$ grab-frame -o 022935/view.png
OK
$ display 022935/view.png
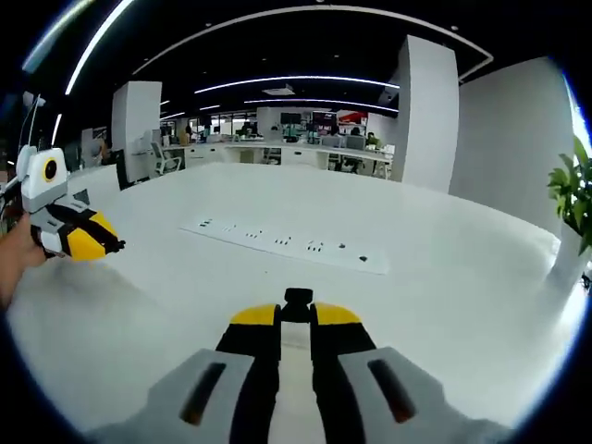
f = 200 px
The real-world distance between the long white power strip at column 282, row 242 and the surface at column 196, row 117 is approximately five hundred seventy-three centimetres.
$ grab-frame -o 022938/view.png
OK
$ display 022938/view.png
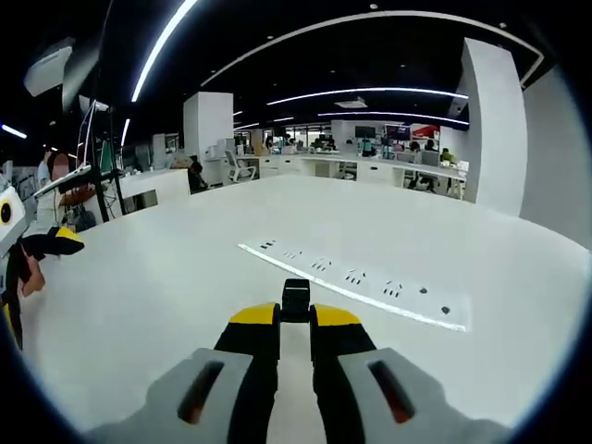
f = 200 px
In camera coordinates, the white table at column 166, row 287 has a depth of eighteen centimetres.
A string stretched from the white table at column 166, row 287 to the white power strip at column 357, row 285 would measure twenty-two centimetres.
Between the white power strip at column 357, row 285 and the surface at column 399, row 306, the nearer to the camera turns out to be the surface at column 399, row 306.
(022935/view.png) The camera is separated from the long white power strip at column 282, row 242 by twenty-seven centimetres.
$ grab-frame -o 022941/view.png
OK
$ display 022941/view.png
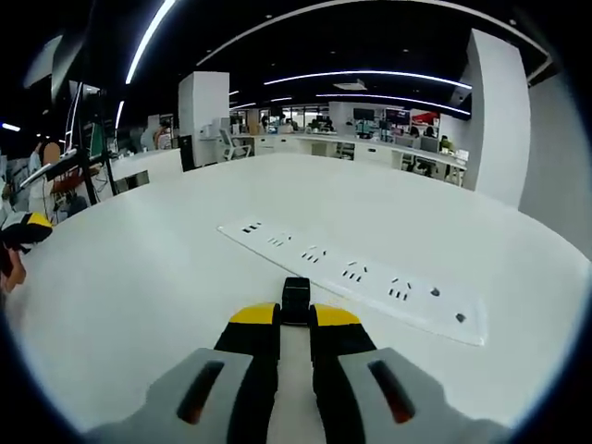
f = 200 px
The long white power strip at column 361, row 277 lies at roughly sixteen centimetres from the camera.
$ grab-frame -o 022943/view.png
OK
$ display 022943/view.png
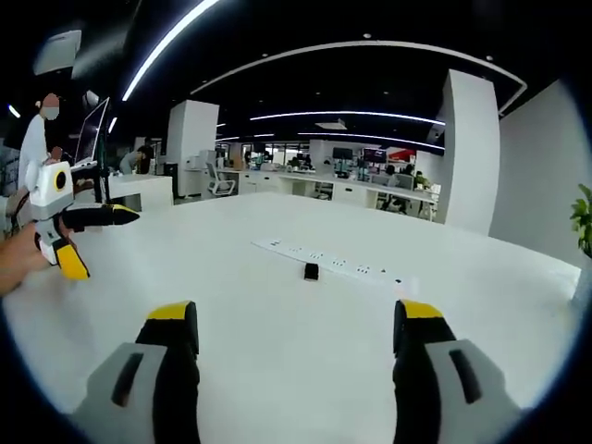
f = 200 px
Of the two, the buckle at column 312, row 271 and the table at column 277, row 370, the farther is the buckle.
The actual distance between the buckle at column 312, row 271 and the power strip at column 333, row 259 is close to seven centimetres.
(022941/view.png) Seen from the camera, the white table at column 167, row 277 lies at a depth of fifteen centimetres.
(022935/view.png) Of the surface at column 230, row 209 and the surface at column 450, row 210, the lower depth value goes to the surface at column 230, row 209.
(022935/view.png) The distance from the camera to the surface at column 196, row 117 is four hundred thirty-nine centimetres.
